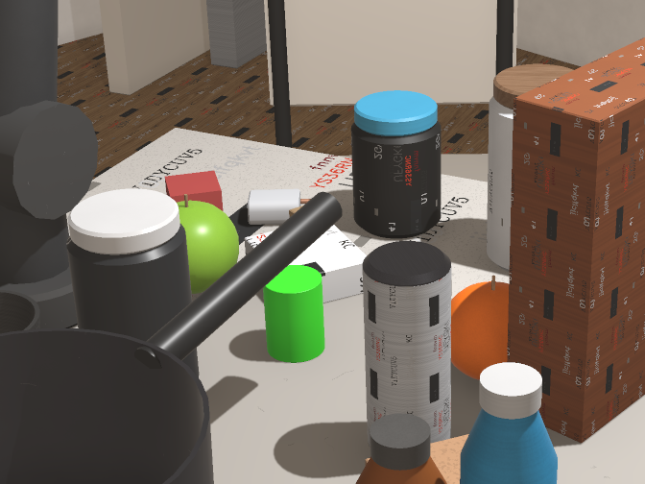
(1) So how far away from us is the cylinder located at x=295, y=315 in this picture? Answer in a sentence.
Solution: I'd estimate 95 centimetres.
(2) What depth does the camera see the spot at pixel x=283, y=220 at? Answer in a sentence.
Solution: The camera is 116 centimetres from the spot at pixel x=283, y=220.
(3) How far away from the viewer does the jar located at x=396, y=163 sit? Tell me briefly.
Solution: 110 centimetres from the camera.
(4) Which one is more distant from the lens: the spot at pixel x=340, y=237 or the can located at x=408, y=334? Tell me briefly.
Solution: The spot at pixel x=340, y=237.
